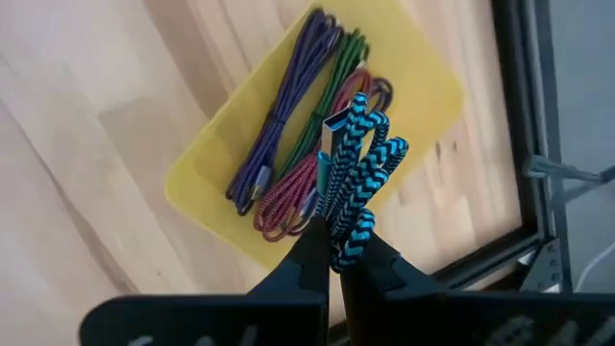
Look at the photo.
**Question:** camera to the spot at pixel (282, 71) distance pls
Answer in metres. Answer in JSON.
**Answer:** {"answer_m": 0.25}

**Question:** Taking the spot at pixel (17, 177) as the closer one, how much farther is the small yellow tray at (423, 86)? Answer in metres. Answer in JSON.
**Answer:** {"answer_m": 0.07}

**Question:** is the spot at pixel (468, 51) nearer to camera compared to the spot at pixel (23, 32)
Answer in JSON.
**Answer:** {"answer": false}

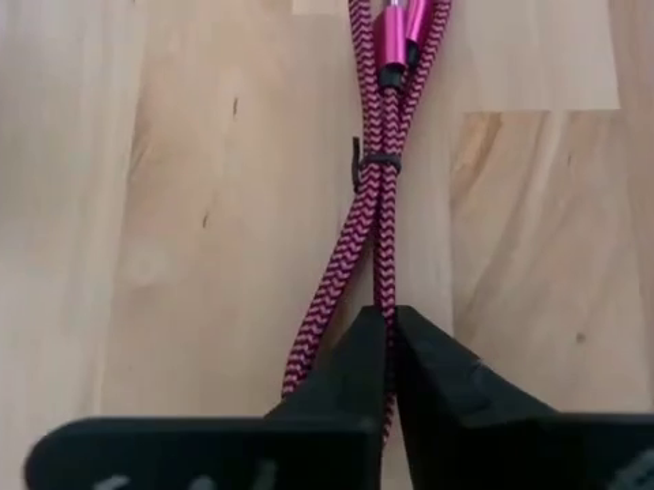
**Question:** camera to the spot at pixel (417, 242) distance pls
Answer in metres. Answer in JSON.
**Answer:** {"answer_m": 0.11}

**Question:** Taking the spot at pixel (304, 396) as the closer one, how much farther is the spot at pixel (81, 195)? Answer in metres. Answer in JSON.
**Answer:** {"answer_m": 0.07}

